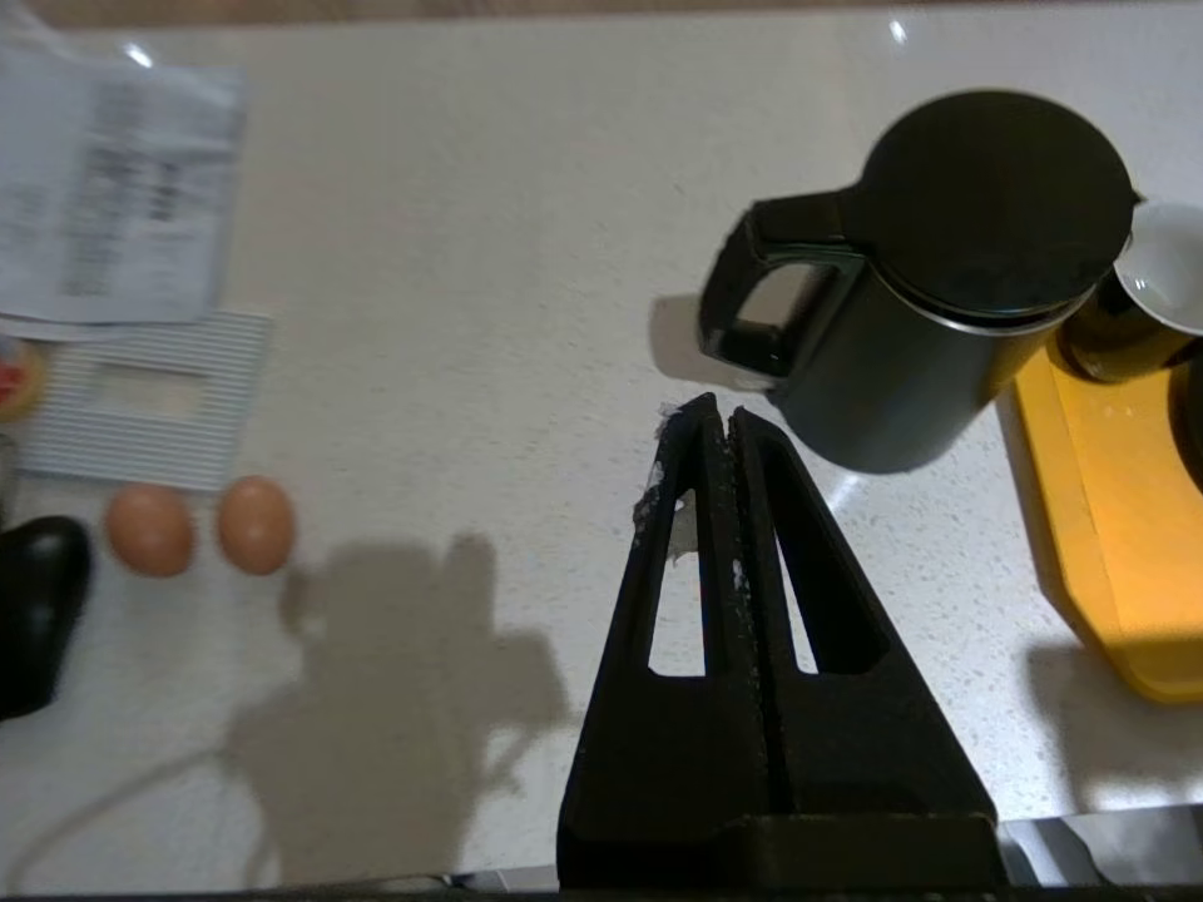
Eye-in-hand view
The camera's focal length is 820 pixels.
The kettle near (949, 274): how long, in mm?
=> 227 millimetres
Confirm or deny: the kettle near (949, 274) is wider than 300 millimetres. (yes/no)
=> no
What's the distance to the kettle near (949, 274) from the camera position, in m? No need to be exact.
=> 0.36 metres
